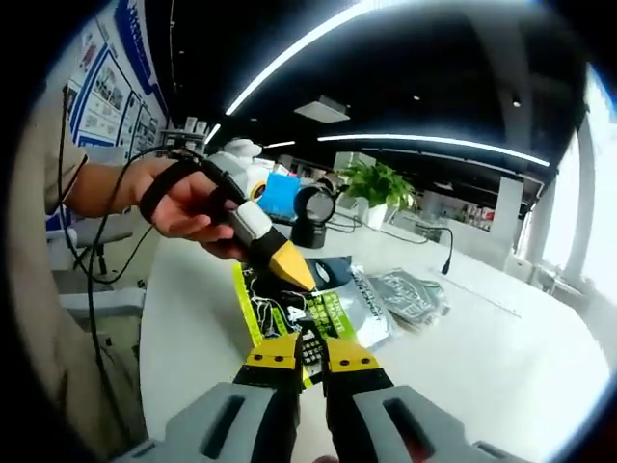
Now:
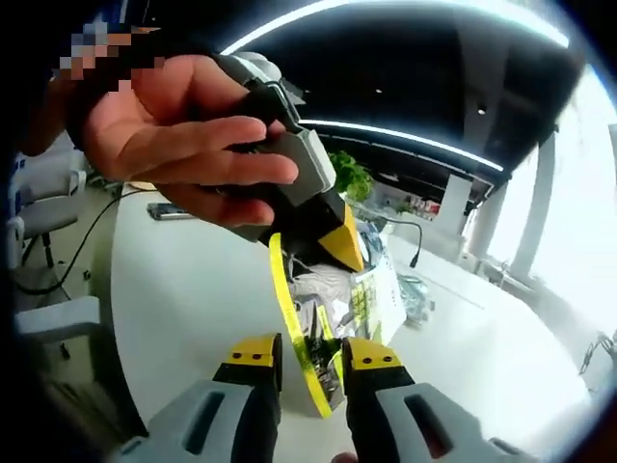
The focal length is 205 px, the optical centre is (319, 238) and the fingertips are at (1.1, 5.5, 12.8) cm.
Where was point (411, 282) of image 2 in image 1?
[428, 286]
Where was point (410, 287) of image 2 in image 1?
[426, 292]
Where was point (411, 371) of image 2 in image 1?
[389, 374]
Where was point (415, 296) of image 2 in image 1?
[428, 300]
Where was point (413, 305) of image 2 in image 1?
[419, 309]
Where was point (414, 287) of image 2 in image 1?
[429, 292]
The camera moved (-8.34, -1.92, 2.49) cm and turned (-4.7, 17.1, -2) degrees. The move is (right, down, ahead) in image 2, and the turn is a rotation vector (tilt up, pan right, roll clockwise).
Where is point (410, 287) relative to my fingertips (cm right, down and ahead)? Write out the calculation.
In image 1: (426, 292)
Lens distortion: large, but it has little effect on this depth
Without the rotation = (426, 292) rotated by (4.7, -17.1, 2) degrees = (354, 272)
Parallax in x = 354 - 410 = -56 px
Pixels from centre = 354 - 319 = 35 px
Depth = (focal length * move right - pixels from centre * move ahead) / parallax = (205 * (-8.34) - 35 * 2.49) / (-56) = (-1709.7 - 87.15) / (-56) = -1796.85 / (-56) = 32.1 cm
Right of the camera ≈ 15.6 cm
Down from the camera ≈ 8.6 cm
From the fingertips = (right, down, depth) - fingertips = (15.6, 8.6, 32.1) - (1.1, 5.5, 12.8) = (14.5, 3.1, 19.3) cm
Would closing now pinch that exact spot? no
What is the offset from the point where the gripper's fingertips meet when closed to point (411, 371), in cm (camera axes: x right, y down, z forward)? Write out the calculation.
In image 1: (389, 374)
Lens distortion: too large to triangulate
Depth ≈ 14.9 cm
Right of the camera ≈ 8.6 cm
Down from the camera ≈ 12.7 cm
From the fingertips = (right, down, depth) - fingertips = (8.6, 12.7, 14.9) - (1.1, 5.5, 12.8) = (7.5, 7.2, 2.1) cm
Would closing now pinch that exact spot? no
